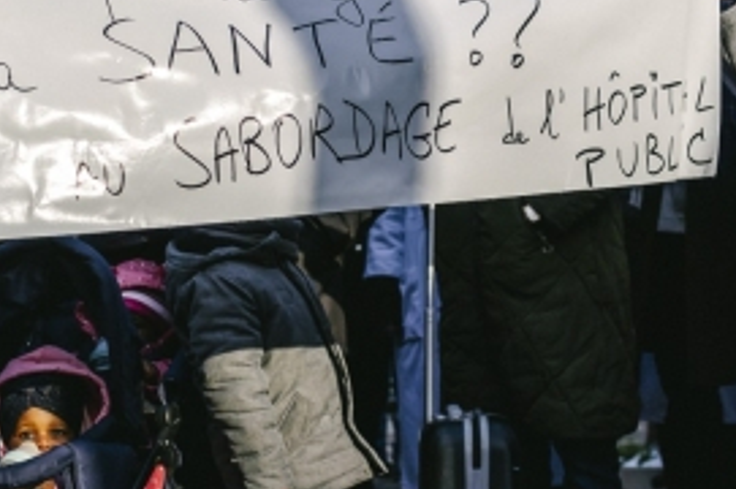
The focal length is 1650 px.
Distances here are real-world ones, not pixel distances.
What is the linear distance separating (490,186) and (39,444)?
3.77ft

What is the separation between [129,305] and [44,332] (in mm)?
293

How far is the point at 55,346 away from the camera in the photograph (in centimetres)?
382

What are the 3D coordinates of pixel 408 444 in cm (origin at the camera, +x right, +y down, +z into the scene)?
(17, 82, 681)

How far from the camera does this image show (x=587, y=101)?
3762mm

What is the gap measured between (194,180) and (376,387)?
3728 millimetres

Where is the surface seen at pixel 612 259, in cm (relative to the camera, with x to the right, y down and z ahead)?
(67, 4, 468)

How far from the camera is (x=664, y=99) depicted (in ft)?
12.5

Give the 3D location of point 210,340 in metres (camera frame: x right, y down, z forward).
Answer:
(-0.37, 0.23, 3.88)

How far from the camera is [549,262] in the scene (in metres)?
4.61

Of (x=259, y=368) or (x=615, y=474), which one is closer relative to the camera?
(x=259, y=368)

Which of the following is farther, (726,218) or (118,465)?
(726,218)

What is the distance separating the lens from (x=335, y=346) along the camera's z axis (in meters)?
4.18

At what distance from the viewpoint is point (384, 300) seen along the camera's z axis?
274 inches

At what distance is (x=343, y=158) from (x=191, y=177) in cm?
35

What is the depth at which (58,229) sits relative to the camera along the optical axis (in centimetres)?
327

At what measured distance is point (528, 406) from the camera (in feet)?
15.2

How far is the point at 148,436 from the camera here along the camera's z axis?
379 centimetres

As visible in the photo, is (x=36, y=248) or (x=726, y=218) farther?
(x=726, y=218)

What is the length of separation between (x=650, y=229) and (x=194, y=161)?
2.45 m

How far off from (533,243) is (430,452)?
68 cm
